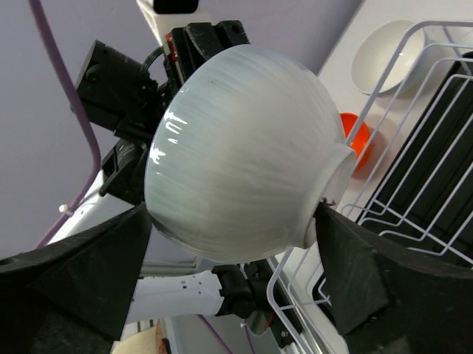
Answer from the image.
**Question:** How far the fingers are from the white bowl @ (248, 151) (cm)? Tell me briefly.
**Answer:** It measures 4.8 cm.

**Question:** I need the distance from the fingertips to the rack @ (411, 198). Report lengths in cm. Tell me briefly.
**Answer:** About 32.5 cm from the rack @ (411, 198).

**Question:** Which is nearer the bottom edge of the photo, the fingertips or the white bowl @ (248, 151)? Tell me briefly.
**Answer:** The fingertips are nearer the bottom of the photo than the white bowl @ (248, 151).

